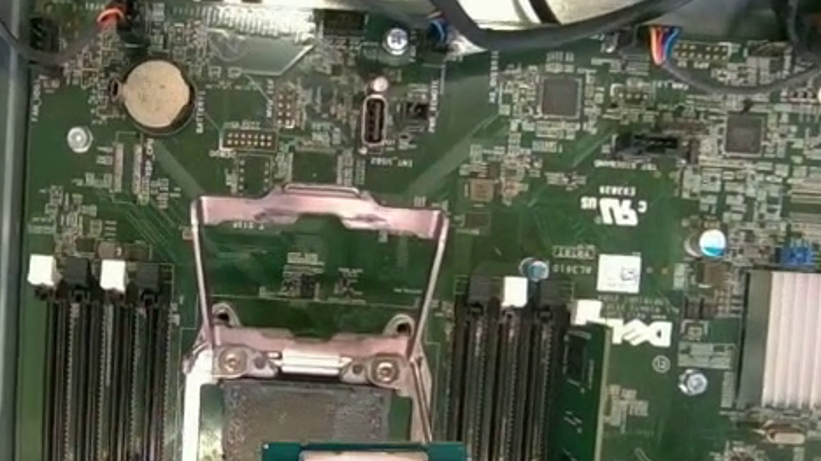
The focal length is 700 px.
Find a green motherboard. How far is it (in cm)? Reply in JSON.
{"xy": [579, 172], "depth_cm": 21.5}
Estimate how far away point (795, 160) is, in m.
0.215
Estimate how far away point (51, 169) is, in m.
0.213
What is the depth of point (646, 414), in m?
0.218
